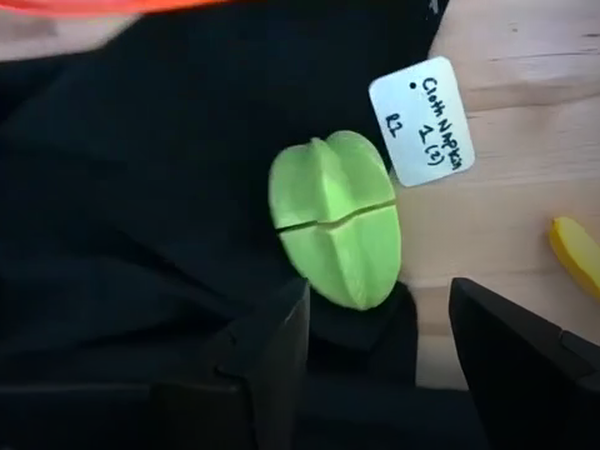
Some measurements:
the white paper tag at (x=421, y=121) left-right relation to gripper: right
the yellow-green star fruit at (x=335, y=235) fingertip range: 5.2 centimetres
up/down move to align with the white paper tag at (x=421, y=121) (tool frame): 3.9 centimetres up
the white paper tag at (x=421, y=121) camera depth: 17.6 centimetres
